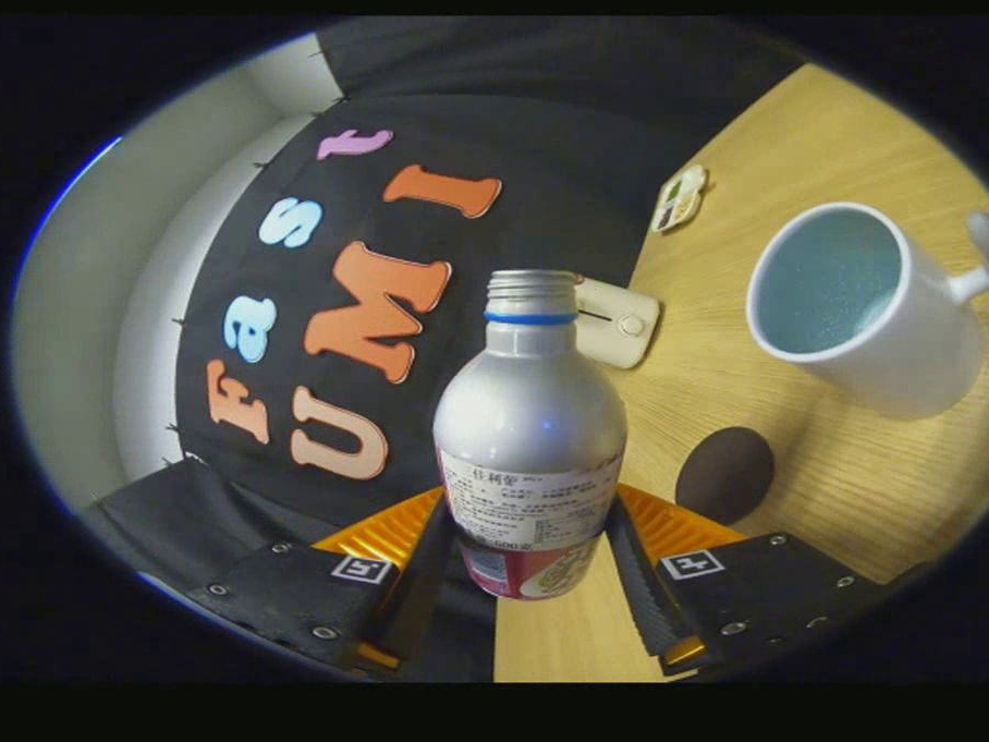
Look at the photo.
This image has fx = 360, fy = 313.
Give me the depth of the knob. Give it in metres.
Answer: Roughly 0.449 m.
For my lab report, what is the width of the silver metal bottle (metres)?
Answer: About 0.060 m across.
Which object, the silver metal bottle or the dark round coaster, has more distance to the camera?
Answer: The farther one is the dark round coaster.
